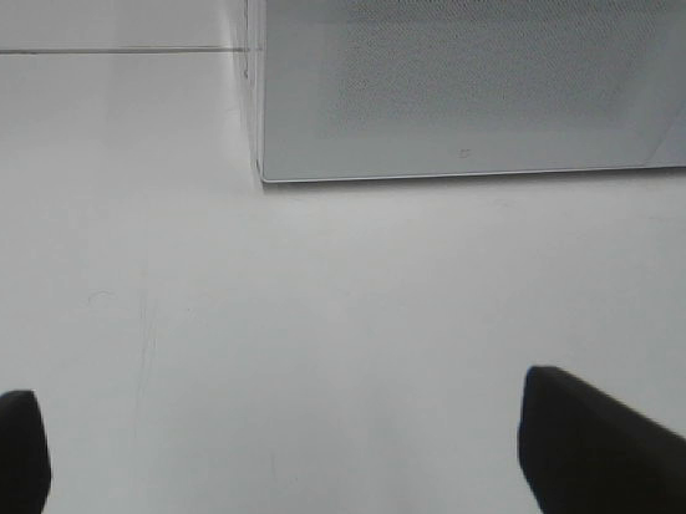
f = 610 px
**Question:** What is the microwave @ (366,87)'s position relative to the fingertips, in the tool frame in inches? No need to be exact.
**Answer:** 3 in to the right, then 1 in up, then 15 in forward

